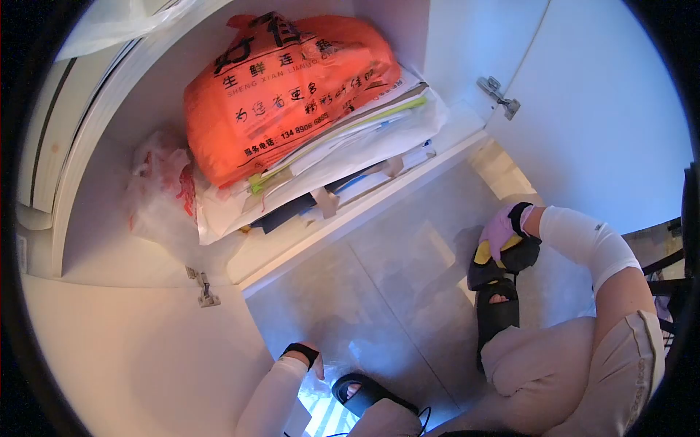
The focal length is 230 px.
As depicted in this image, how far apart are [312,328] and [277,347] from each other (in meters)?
0.121

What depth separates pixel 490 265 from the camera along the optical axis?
1.501 ft

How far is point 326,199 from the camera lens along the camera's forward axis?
37.9 centimetres

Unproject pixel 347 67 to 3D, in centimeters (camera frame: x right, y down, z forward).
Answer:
(-1.3, -18.6, 22.7)

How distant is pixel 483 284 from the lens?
468 mm

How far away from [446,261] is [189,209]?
570 mm

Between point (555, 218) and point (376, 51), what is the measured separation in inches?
14.36

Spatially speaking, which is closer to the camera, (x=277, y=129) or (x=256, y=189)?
(x=277, y=129)

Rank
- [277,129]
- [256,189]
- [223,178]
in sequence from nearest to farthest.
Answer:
1. [277,129]
2. [223,178]
3. [256,189]

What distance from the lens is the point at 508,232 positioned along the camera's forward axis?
39.1 cm

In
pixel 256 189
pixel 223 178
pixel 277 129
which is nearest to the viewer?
pixel 277 129

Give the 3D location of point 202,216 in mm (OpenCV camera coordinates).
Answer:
(-275, -5, 327)

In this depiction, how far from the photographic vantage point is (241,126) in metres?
0.226

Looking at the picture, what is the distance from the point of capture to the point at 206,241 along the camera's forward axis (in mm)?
314

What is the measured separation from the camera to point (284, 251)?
46.6 cm

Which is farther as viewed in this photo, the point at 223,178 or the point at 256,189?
the point at 256,189

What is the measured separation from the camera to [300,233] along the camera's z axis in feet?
1.509

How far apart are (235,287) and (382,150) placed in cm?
44.6

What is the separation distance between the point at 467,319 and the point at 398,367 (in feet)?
0.705

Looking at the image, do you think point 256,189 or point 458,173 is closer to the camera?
point 256,189

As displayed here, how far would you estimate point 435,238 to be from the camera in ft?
1.825

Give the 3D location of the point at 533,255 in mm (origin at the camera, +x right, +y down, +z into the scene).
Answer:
(398, 82, 389)

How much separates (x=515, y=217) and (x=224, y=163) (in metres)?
0.482
